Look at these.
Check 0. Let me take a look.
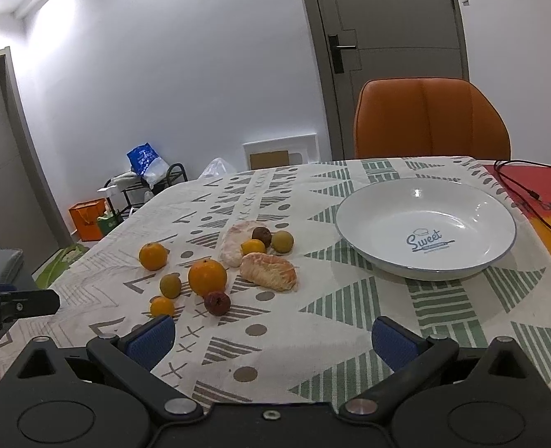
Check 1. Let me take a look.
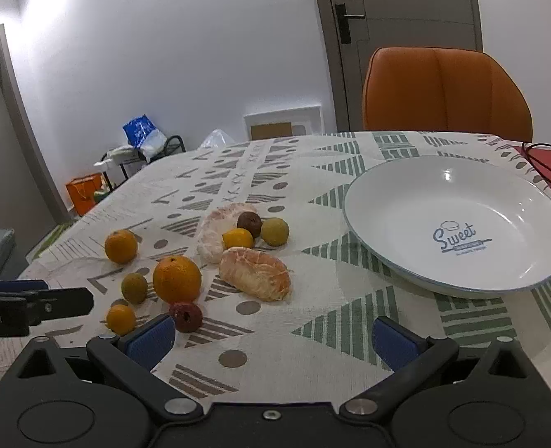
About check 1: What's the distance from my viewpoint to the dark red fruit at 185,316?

21.0 cm

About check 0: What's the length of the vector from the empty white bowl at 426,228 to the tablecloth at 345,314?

16.5 cm

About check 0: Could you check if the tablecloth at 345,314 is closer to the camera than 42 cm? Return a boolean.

True

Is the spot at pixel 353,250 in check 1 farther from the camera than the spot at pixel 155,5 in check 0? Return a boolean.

False

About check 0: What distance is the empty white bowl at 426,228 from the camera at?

34.2 cm

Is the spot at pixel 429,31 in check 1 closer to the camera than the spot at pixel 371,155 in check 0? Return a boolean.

False

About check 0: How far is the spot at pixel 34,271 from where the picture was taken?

213.9 cm

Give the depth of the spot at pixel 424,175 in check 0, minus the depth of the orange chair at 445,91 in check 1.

-18.7 cm

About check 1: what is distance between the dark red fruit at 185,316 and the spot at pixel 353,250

14.7 cm

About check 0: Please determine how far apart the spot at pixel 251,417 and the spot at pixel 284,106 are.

186.1 cm

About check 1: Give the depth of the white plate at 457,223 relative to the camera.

25.8 cm

